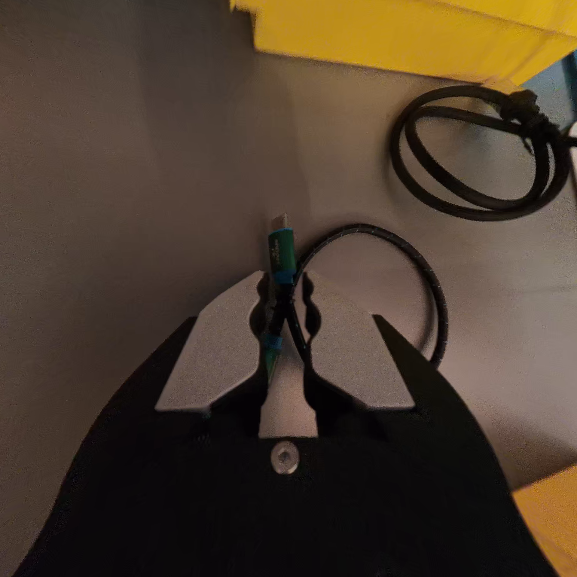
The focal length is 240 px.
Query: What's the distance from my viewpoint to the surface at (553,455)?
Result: 0.212 m
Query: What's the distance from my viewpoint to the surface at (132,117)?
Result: 0.147 m
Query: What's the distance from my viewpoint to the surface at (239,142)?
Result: 0.164 m
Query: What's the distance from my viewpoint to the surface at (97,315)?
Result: 0.134 m
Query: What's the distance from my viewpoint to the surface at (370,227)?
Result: 0.178 m
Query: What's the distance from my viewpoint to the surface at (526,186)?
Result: 0.238 m
